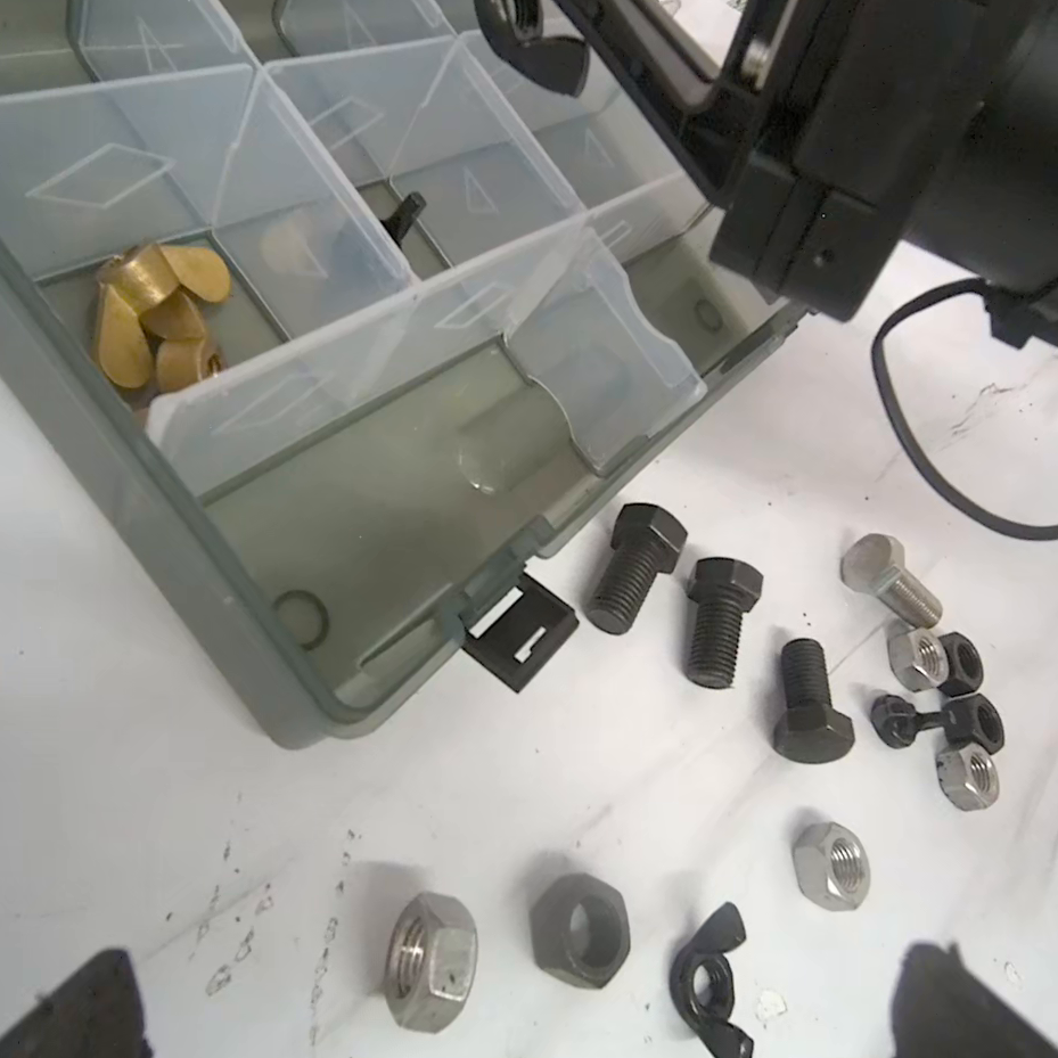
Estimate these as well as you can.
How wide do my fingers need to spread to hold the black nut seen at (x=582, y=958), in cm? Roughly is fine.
Roughly 3 centimetres.
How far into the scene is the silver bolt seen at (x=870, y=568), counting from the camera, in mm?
Roughly 332 millimetres.
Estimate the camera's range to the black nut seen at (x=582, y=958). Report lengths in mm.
Roughly 199 millimetres.
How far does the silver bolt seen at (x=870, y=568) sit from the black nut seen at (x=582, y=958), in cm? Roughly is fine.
Roughly 21 centimetres.
